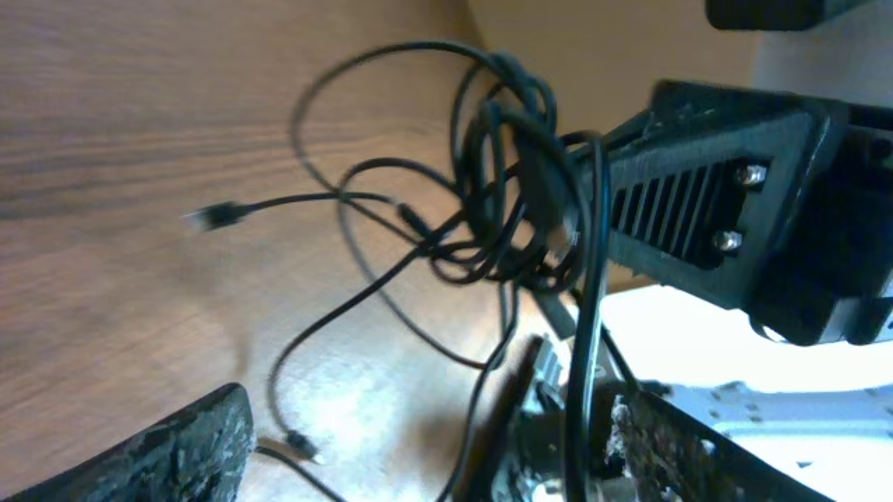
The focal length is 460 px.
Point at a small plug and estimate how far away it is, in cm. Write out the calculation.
Position in the image: (221, 215)
Edge pixels: (192, 223), (247, 208)
Size in the image = sqrt((247 - 192)**2 + (223 - 208)**2) = 57 px
True size ~ 3.8 cm
Distance from the camera = focal length * true size / size in the image = 460 * 3.8 / 57 = 30.7 cm
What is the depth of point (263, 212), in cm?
31.2
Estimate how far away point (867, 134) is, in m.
0.131
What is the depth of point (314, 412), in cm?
29.9
